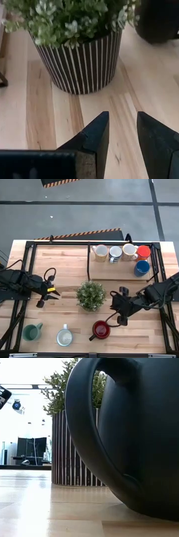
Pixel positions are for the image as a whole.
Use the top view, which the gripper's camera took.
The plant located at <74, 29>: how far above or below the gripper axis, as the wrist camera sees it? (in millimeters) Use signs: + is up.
+58
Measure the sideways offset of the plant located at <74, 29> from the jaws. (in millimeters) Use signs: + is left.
+45
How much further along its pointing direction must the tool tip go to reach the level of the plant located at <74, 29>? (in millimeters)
69
